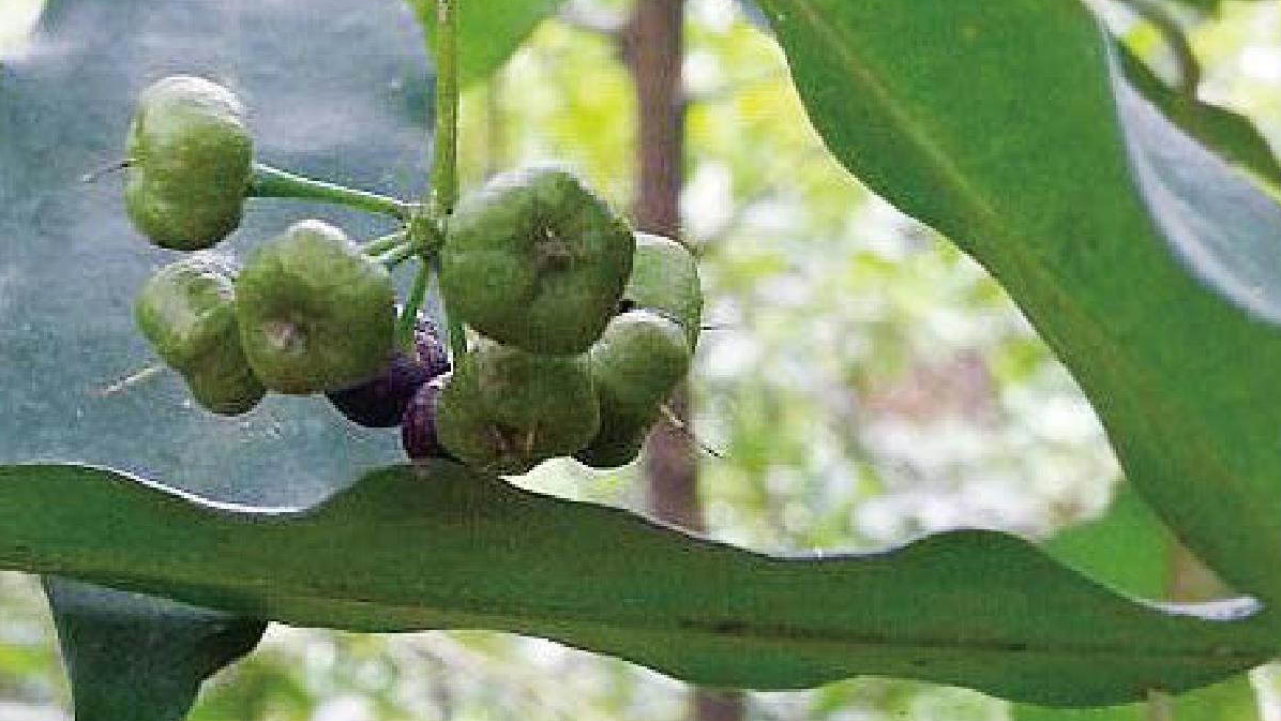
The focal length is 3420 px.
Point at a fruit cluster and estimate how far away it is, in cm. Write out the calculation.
Position in the image: (381, 363)
Endpoints: (135, 225), (682, 373)
Size in pixels = √((682 - 135)² + (373 - 225)²) = 567 px
True size ≈ 3.0 cm
Depth = focal length × true size / size in pixels = 3420 × 3.0 / 567 = 18.1 cm
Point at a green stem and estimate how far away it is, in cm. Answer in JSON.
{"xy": [322, 192], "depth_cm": 18.8}
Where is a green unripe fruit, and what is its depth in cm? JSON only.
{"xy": [537, 261], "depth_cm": 17.5}
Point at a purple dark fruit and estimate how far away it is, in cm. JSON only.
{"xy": [395, 381], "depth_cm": 18.7}
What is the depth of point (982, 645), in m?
0.18
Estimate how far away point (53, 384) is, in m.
0.20
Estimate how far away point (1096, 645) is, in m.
0.18
